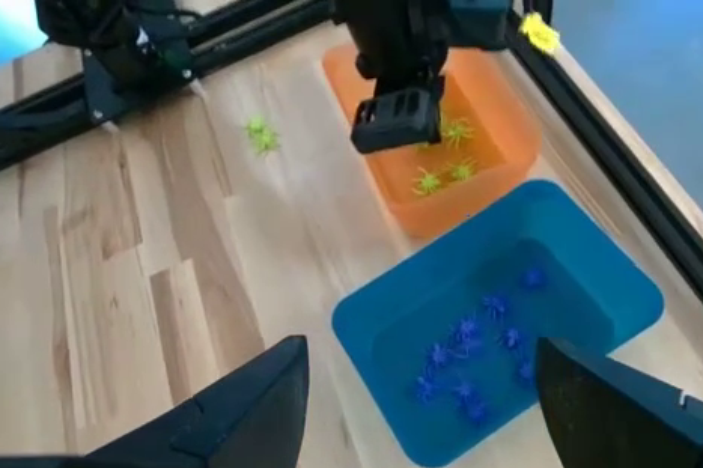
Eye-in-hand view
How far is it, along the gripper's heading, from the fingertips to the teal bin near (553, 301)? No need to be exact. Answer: 243 mm.
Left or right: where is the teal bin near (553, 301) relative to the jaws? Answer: Right.
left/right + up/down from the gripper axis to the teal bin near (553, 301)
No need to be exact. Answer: 118 mm to the right, 97 mm down.
